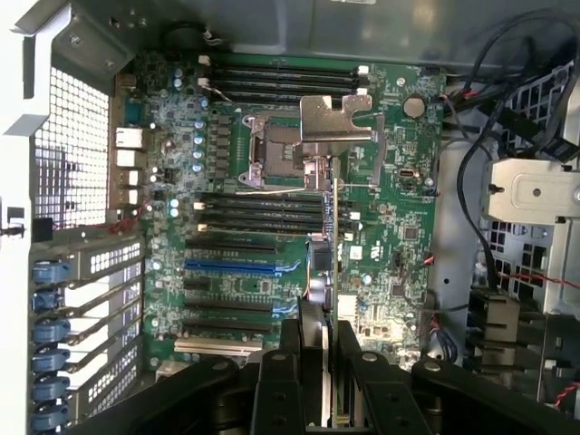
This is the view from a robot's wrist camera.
1. How far back from the lens is the spot at column 410, row 111 (mm)? No need to be exact.
336
2. Distance, the spot at column 166, row 43 to the gpu located at column 331, row 263 (mm)? No need to be exact.
286
3. So how far away from us is the spot at column 166, row 43 in this picture (mm)? No need to be exact.
324
4. please estimate depth for the spot at column 239, row 241
I need it in mm. No need to be exact.
352
